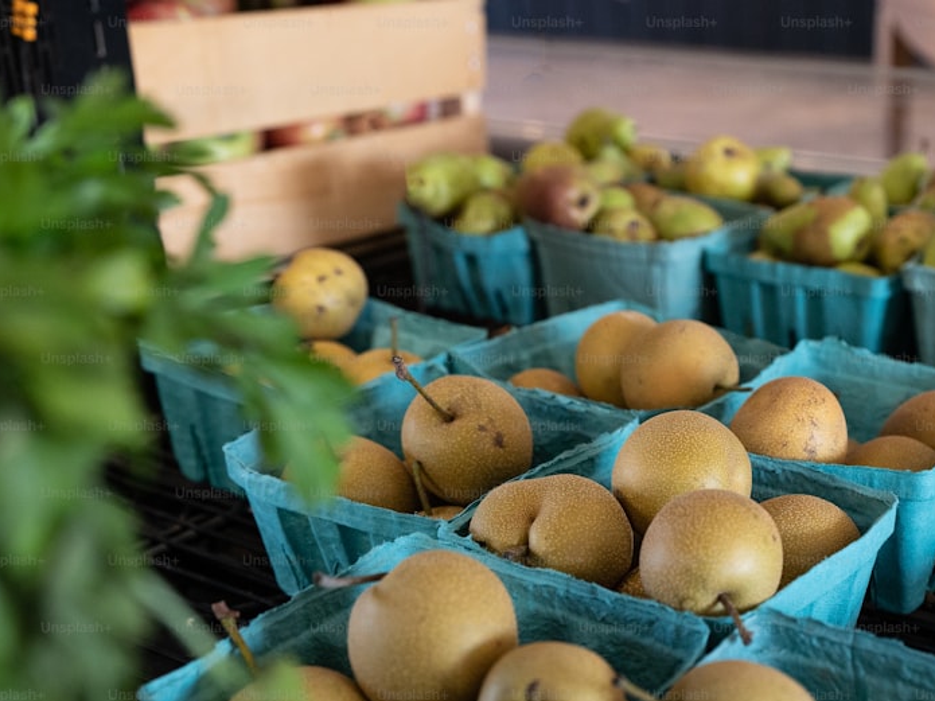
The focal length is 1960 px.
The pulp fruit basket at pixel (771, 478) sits thirty-eight inches from the camera.
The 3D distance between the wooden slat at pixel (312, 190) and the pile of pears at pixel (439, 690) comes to twenty-eight inches.
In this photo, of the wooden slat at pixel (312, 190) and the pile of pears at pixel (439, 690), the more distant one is the wooden slat.
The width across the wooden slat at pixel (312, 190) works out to three inches.
